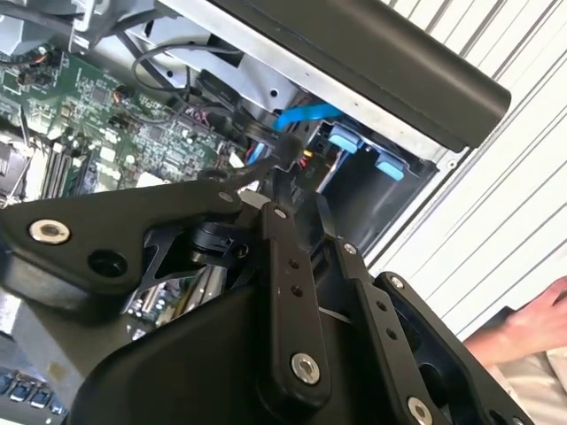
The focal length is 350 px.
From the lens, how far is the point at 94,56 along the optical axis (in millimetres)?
315

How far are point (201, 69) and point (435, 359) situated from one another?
0.707 feet

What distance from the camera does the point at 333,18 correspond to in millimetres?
154

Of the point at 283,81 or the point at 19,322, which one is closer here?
the point at 19,322

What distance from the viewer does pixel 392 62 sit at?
6.38 inches

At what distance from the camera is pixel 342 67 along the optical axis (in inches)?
6.45

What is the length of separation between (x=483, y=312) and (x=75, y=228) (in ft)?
1.66

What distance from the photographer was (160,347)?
6.6cm

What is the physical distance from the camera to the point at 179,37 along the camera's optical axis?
0.735 ft

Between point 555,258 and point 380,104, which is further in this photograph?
point 555,258

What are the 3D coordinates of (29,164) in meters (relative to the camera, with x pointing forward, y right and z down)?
(0.356, -0.259, -0.048)

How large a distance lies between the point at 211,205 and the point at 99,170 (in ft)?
0.99

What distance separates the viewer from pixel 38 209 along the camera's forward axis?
0.07 metres

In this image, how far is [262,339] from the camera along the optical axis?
75mm

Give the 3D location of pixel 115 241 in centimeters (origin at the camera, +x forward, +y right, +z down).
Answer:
(7.6, -3.6, 0.7)

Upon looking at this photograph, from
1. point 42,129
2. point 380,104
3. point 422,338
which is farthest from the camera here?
point 42,129

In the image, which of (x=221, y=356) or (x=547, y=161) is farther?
(x=547, y=161)

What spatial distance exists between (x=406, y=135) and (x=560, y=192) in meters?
0.30

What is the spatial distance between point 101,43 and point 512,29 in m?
0.36

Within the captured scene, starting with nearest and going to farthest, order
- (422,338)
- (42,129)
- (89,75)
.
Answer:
1. (422,338)
2. (89,75)
3. (42,129)

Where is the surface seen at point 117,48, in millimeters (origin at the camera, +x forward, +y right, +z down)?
(312, -148, -146)

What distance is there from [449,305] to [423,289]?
46 millimetres

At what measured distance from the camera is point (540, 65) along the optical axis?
309mm
